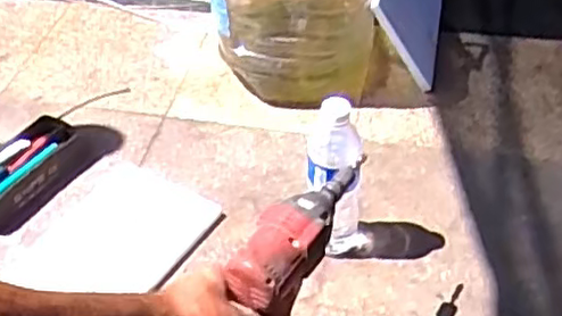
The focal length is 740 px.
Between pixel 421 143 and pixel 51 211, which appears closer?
pixel 51 211

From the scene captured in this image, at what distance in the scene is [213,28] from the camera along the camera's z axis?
1346mm

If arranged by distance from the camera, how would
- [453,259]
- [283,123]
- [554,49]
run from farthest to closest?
1. [554,49]
2. [283,123]
3. [453,259]

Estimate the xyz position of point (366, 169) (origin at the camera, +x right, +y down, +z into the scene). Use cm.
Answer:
(12.4, 1.7, 108.0)

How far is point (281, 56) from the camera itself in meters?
1.112

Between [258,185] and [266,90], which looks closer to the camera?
[258,185]

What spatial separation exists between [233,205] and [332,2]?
355 millimetres

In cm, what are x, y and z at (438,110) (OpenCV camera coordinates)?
(24.5, -7.4, 116.4)

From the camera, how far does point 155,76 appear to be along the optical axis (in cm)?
122.5

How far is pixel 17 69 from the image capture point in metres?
1.230

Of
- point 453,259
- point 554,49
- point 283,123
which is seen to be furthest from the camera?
point 554,49

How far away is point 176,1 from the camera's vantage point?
4.671 ft

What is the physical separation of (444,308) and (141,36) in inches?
28.01

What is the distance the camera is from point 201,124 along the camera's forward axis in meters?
1.159

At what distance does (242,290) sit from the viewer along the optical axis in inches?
25.34

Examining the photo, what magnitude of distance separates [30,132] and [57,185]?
0.090 m

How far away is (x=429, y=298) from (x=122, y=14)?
777mm

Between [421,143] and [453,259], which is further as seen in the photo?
[421,143]

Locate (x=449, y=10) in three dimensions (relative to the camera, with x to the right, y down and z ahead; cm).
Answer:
(31.4, -27.4, 138.0)

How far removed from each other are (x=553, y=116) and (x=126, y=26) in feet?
2.445

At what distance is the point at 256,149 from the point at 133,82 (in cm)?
26.0

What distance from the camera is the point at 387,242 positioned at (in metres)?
0.973

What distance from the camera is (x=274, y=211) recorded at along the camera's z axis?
67.5 centimetres
